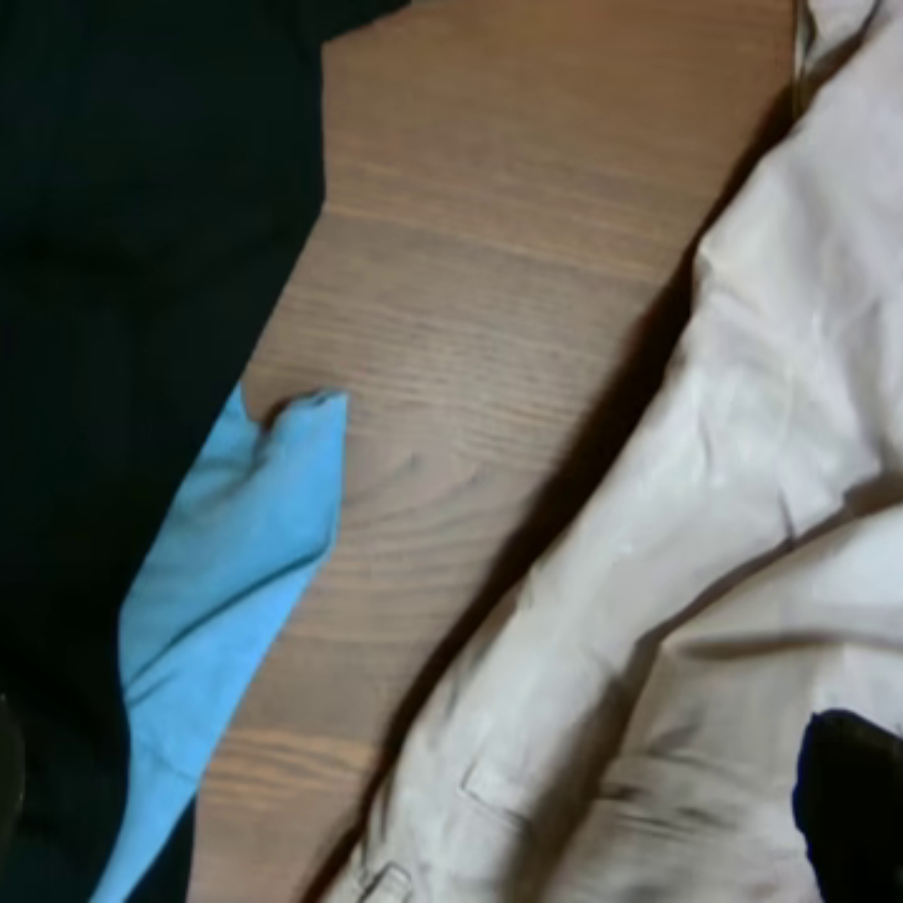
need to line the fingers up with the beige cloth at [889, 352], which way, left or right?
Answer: Right
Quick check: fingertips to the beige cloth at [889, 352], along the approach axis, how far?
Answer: 10.5 inches
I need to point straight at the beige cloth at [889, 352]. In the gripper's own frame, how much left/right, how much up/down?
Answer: 8.1 inches right, 1.7 inches down
